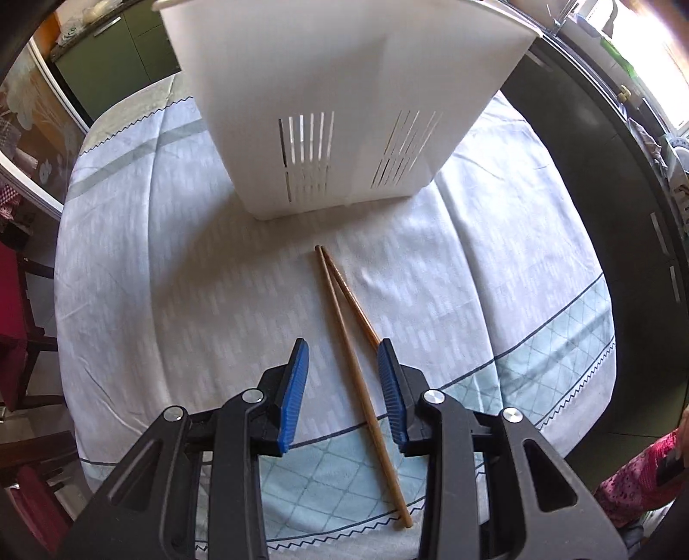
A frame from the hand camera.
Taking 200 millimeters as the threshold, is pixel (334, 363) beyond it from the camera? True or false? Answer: False.
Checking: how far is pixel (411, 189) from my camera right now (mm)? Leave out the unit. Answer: 184
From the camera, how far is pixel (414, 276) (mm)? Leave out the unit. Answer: 182
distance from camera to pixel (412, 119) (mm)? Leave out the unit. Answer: 104
